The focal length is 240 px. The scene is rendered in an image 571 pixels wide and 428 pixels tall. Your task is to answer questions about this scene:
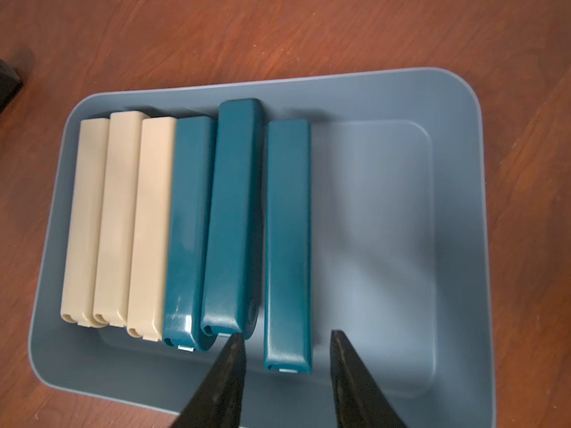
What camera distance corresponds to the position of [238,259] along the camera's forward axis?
5.83 inches

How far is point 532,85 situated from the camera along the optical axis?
157 millimetres

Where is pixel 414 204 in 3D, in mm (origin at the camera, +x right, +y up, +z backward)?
(87, 6, -159)

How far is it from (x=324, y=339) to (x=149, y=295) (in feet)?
0.386

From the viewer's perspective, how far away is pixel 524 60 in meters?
0.160

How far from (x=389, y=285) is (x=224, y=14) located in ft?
0.825

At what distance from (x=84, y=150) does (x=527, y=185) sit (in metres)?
0.307

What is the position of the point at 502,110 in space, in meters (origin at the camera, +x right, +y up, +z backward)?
(0.149, 0.066, -0.159)

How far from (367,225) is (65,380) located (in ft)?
0.725

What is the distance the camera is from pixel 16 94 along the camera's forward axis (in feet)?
0.862

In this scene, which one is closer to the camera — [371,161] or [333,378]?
[333,378]

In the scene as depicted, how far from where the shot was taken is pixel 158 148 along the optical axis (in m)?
0.167

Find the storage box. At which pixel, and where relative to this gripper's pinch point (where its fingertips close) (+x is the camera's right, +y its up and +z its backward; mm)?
[378,222], offset (60, 44, -67)

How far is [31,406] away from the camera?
21.1 cm

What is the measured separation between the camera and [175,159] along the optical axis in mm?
165

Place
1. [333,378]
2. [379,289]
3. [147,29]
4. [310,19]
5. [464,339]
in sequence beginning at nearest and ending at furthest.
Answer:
[333,378], [464,339], [379,289], [310,19], [147,29]

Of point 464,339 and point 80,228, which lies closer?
point 464,339

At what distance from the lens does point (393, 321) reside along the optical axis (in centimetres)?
15.4
